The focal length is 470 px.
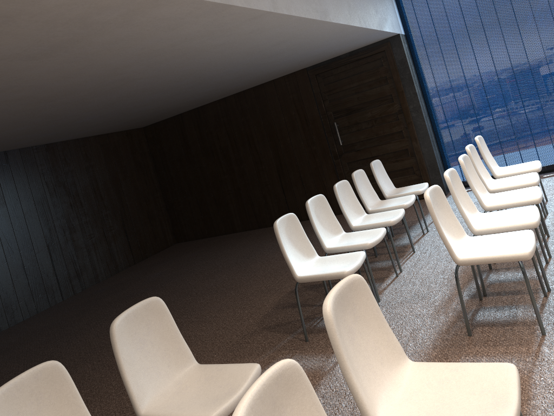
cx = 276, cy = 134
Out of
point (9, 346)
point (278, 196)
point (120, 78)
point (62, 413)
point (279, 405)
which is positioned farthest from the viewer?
point (278, 196)

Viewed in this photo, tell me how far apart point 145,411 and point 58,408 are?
0.40 metres

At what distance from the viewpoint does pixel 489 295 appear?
340cm

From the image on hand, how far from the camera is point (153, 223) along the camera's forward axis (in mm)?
9277

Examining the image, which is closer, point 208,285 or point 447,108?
point 208,285

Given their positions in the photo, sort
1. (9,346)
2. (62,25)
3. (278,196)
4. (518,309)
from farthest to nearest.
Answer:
(278,196)
(9,346)
(518,309)
(62,25)

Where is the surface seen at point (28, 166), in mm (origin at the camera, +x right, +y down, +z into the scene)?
(-3893, 500, 7442)

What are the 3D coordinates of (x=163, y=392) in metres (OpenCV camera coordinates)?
(-0.55, 1.26, 2.32)

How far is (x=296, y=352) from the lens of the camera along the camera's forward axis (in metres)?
3.39

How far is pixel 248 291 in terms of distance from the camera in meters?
5.13

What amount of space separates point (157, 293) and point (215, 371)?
4.03m

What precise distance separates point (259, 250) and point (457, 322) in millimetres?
4032

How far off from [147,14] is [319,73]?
4931 millimetres

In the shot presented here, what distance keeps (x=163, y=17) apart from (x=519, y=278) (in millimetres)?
3164

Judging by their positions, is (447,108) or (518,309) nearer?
(518,309)

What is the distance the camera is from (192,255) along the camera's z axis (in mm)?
7954

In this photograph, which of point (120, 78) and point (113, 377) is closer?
point (113, 377)

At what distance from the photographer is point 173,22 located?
10.6 feet

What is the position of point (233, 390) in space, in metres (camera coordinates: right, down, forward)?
(-0.20, 1.17, 2.18)

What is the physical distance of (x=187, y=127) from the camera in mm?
9096

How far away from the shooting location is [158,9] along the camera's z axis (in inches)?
113

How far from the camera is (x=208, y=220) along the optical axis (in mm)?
9164

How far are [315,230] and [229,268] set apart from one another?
259cm
